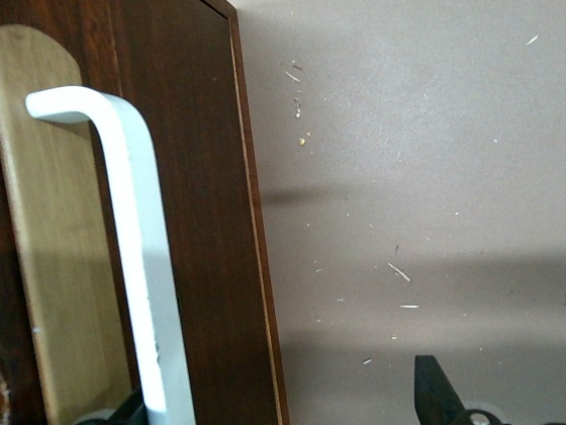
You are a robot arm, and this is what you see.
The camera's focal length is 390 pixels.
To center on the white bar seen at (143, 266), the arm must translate left.
